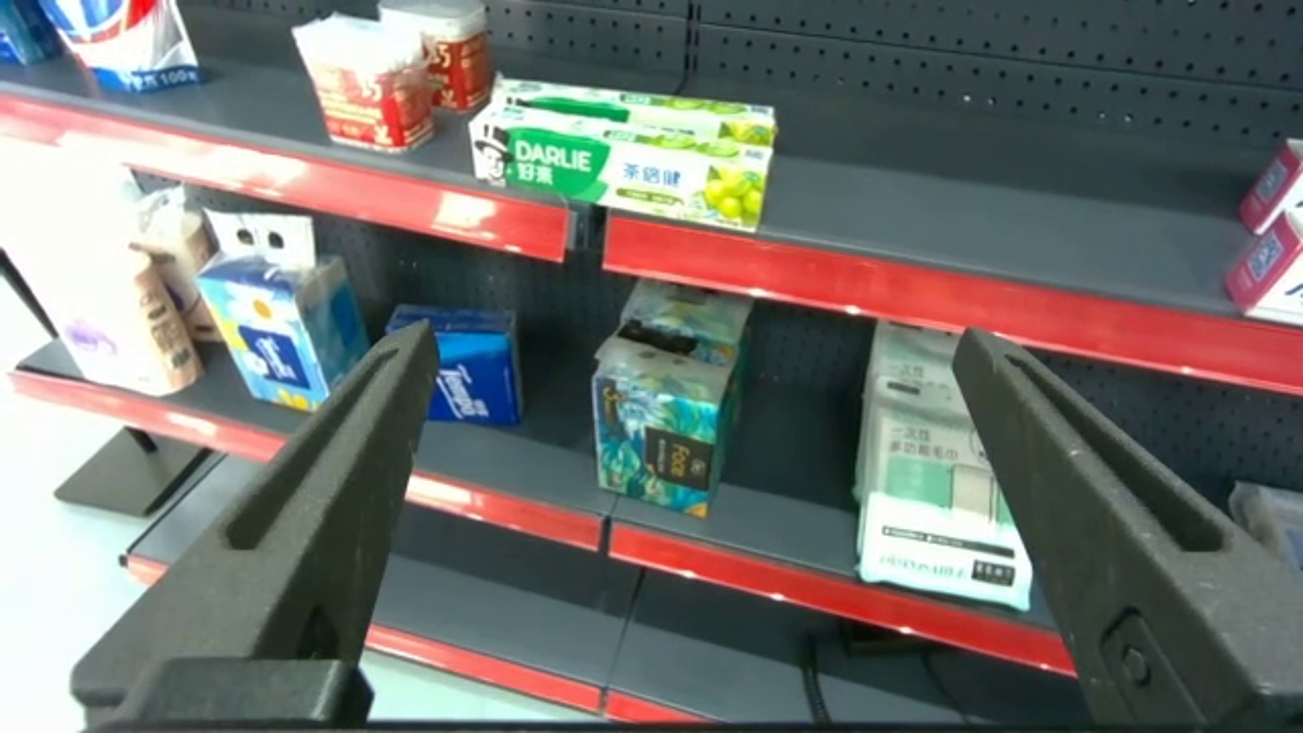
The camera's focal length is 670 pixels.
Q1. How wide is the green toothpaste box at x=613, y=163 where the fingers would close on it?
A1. 5.9 cm

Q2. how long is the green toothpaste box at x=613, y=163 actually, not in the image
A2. 21.8 cm

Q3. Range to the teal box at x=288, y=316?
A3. 76.4 cm

